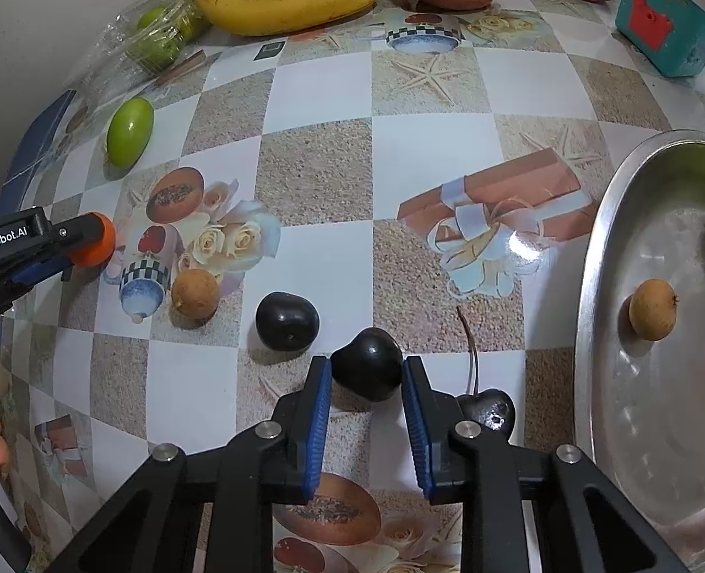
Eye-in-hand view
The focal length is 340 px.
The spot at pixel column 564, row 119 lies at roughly 0.14 m from the camera.
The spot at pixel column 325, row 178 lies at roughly 0.17 m from the camera.
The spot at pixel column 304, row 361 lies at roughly 0.15 m from the camera.
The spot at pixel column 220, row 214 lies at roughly 0.18 m from the camera.
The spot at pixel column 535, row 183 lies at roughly 0.14 m from the camera.
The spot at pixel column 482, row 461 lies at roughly 0.06 m from the camera.
